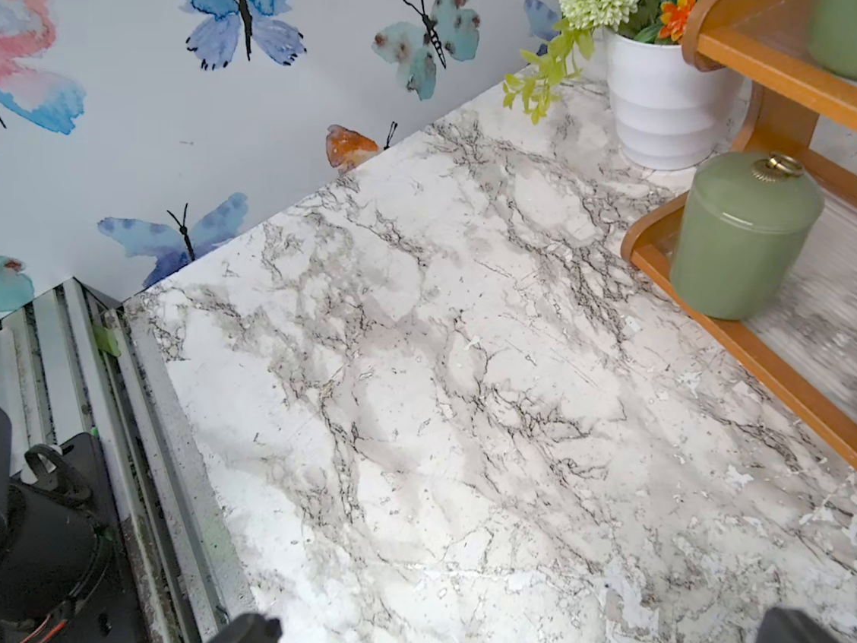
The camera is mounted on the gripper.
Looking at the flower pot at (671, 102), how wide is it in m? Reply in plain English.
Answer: Looks like 0.098 metres.
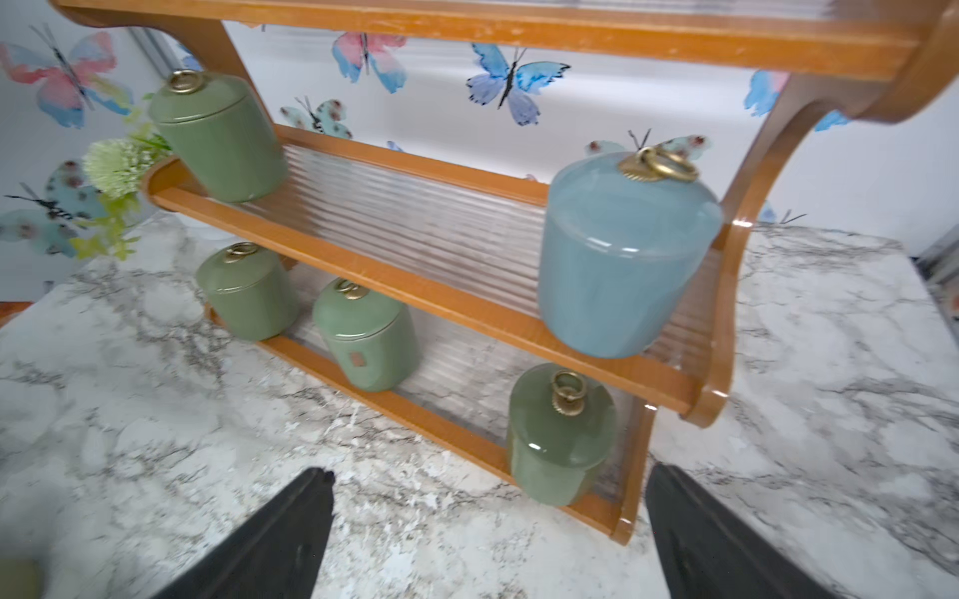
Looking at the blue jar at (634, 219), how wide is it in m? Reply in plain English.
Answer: Looks like 0.068 metres.
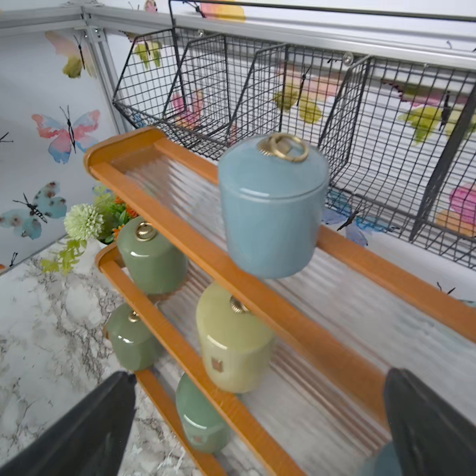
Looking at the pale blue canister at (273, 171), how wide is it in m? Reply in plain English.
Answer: Looks like 0.067 metres.
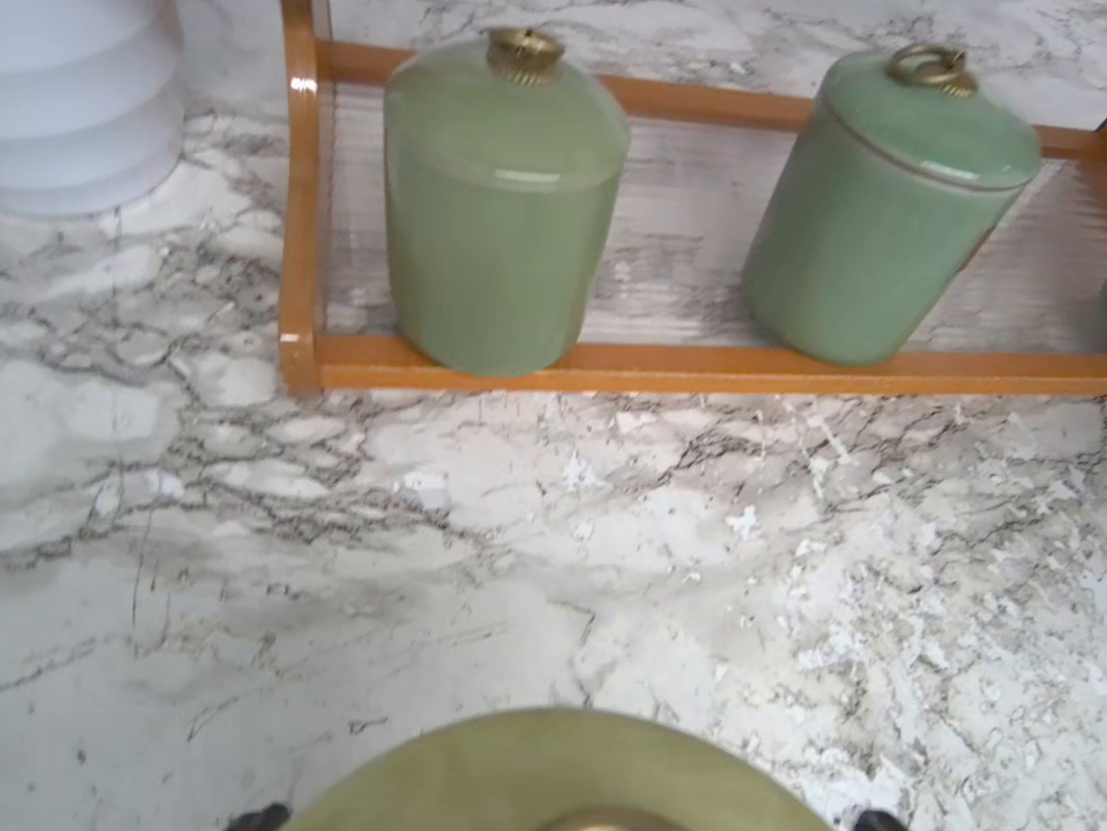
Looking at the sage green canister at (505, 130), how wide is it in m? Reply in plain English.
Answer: Looks like 0.069 metres.
